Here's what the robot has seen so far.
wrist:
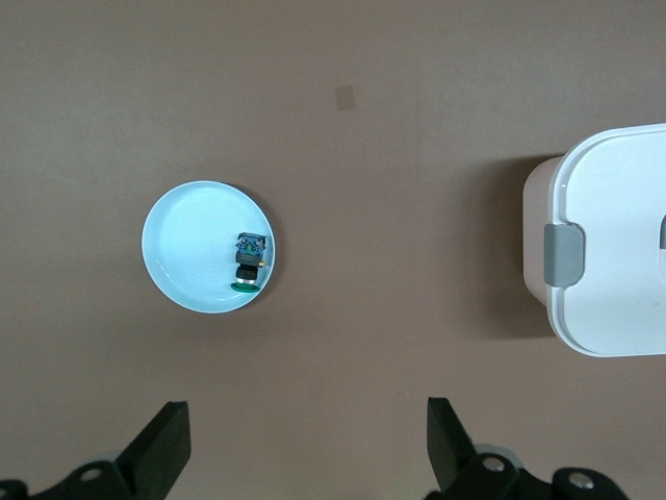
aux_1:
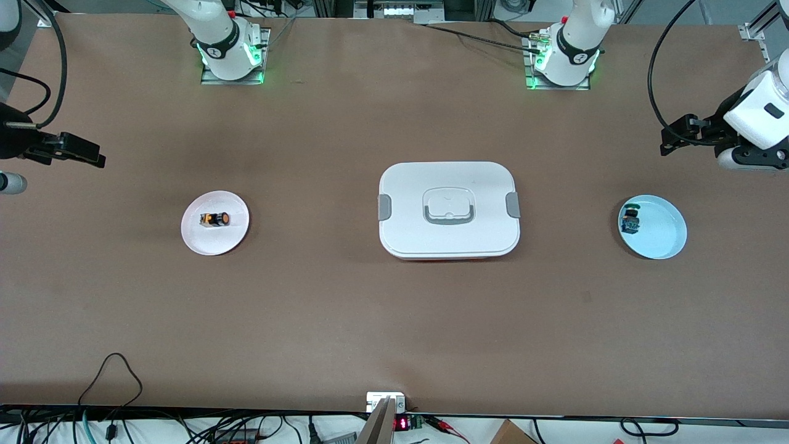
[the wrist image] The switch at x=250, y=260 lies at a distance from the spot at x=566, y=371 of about forty-eight centimetres.
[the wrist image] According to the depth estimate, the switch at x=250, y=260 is fifty-four centimetres from the camera.
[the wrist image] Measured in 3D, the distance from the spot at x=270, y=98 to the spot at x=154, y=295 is thirty-two centimetres.
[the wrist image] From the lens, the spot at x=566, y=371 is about fifty-nine centimetres away.
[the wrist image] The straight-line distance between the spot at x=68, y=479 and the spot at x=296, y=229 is forty-seven centimetres.
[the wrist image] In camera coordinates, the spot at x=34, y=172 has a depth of fifty-six centimetres.
